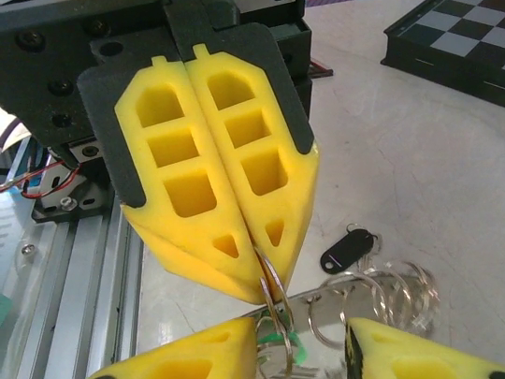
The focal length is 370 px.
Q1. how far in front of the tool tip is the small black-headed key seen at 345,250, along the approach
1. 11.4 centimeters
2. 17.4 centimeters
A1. 2. 17.4 centimeters

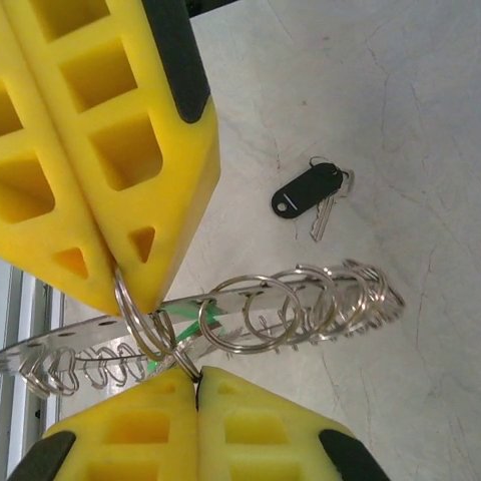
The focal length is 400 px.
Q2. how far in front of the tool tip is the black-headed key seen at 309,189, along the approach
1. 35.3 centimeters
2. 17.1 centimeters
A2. 2. 17.1 centimeters

